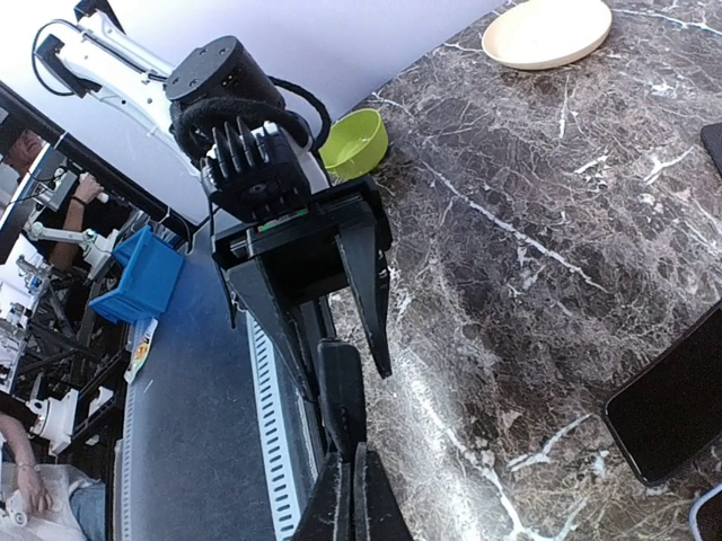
- What's the distance from my viewpoint to pixel (351,264)?
- Approximately 190 mm
- Of pixel (381,411) and pixel (396,74), is the latter farther from the camera?
- Yes
- How far is pixel (21,224) located from pixel (243,352)?
- Approximately 746 mm
- Where along the depth axis is pixel (21,224), counting from the camera?
- Approximately 716 mm
- Compute the depth of pixel (243,352) in camera coordinates.
- Approximately 488 mm
- Camera-to-pixel (487,255) range?
- Approximately 347 mm
- What distance is pixel (561,396) from the camera at?
- Approximately 246 mm
